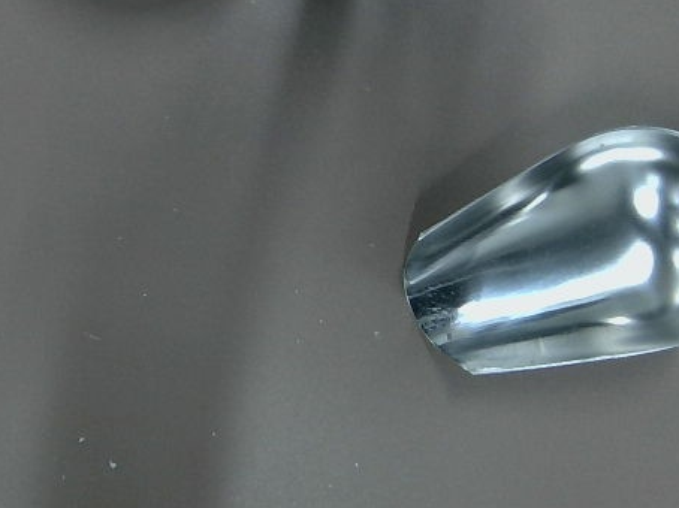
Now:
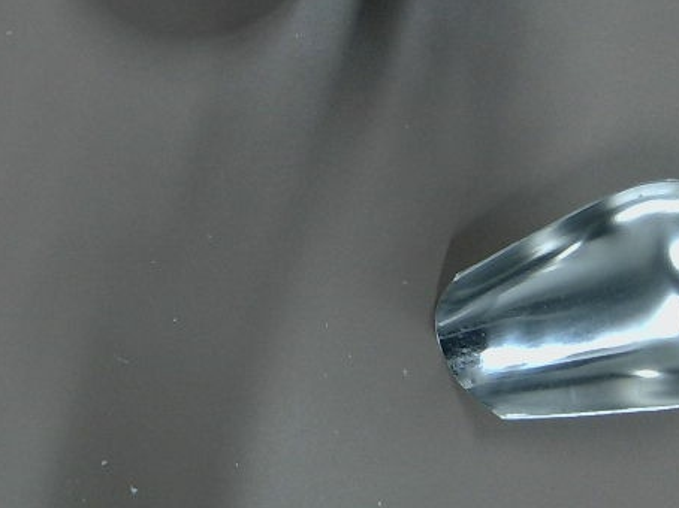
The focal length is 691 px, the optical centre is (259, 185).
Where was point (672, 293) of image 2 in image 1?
[637, 241]
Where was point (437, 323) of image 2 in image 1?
[406, 282]
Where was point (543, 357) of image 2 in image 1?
[512, 311]
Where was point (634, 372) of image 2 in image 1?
[603, 320]
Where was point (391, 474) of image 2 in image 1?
[367, 434]
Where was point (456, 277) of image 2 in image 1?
[422, 235]
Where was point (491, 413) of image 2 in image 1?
[462, 369]
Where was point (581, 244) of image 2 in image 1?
[546, 195]
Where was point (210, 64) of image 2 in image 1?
[166, 36]
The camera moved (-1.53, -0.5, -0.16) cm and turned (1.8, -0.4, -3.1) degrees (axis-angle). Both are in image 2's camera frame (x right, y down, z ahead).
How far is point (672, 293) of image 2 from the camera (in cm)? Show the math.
Match in image 1: (637, 241)
Lens distortion: small
Corrected for the turn = (637, 241) rotated by (-1.8, 0.4, 3.1) degrees = (640, 284)
Disparity in x = 640 - 672 = -32 px
Pixels from centre = 640 - 259 = 381 px
Depth = (focal length × move right - pixels from centre × move ahead) / disparity = (691 × (-1.53) - 381 × (-0.16)) / (-32) = (-1057.23 - (-60.96)) / (-32) = -996.27 / (-32) = 31.1 cm
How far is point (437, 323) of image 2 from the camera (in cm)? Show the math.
Match in image 1: (406, 282)
Lens distortion: small
Corrected for the turn = (406, 282) rotated by (-1.8, 0.4, 3.1) degrees = (406, 312)
Disparity in x = 406 - 437 = -31 px
Pixels from centre = 406 - 259 = 147 px
Depth = (focal length × move right - pixels from centre × move ahead) / disparity = (691 × (-1.53) - 147 × (-0.16)) / (-31) = (-1057.23 - (-23.52)) / (-31) = -1033.71 / (-31) = 33.3 cm
